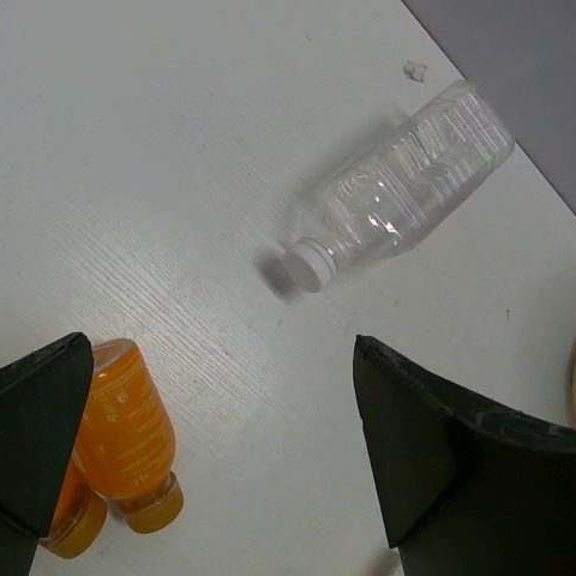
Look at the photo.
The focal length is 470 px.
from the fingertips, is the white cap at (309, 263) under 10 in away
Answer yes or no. yes
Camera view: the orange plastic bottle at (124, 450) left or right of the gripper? left
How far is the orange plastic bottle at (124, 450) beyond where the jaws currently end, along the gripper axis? approximately 1.8 cm
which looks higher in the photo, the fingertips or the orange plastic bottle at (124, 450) the fingertips
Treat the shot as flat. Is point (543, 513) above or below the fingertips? below
